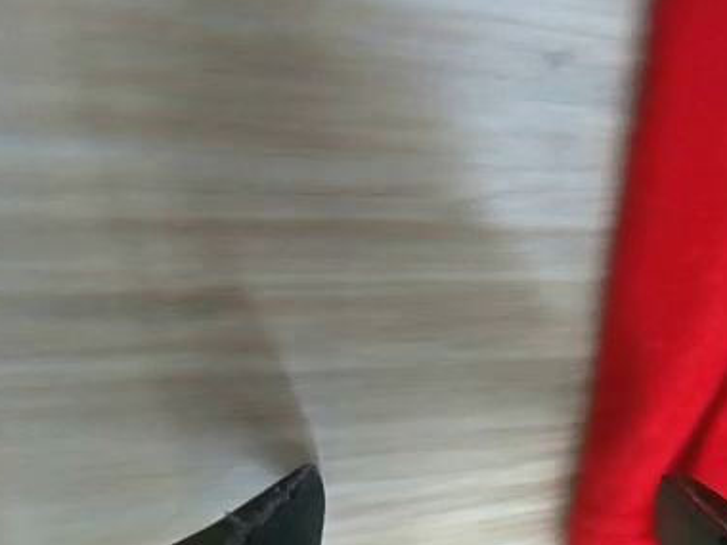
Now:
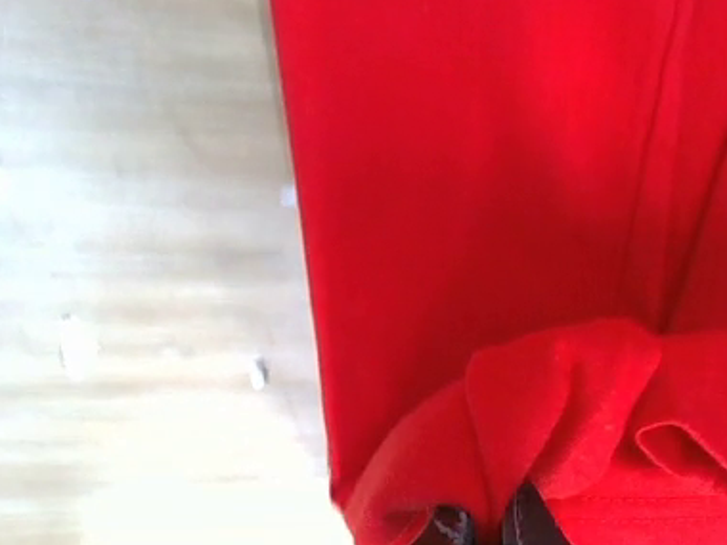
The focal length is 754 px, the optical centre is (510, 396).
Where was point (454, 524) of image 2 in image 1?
on the gripper
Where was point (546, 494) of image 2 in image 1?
moved
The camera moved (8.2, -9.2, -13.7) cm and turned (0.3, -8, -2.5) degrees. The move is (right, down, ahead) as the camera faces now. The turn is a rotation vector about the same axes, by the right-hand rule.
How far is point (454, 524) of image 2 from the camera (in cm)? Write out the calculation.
Match in image 1: it moves with the camera, so can't triangulate
Depth ≈ 11.3 cm
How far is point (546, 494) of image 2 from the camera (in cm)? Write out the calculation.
Match in image 1: it moved, so can't triangulate
Depth ≈ 15.1 cm
